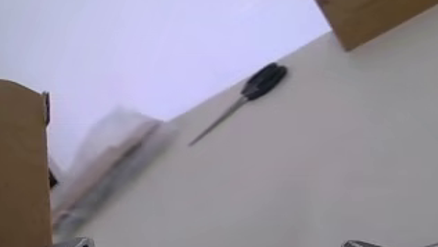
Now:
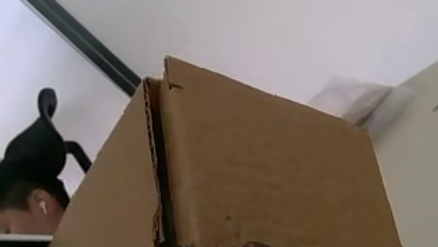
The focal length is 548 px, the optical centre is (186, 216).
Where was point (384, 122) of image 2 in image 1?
[151, 152]
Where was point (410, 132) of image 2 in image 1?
[168, 163]
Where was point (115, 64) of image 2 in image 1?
out of view
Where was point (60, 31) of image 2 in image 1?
out of view
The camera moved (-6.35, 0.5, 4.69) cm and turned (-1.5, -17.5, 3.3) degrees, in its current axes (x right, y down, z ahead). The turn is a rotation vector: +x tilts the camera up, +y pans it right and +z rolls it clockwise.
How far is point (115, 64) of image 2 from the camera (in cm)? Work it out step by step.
Same point in image 1: out of view, so can't triangulate
Depth ≈ 102.3 cm
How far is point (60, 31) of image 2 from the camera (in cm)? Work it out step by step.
Same point in image 1: out of view, so can't triangulate
Depth ≈ 100.7 cm
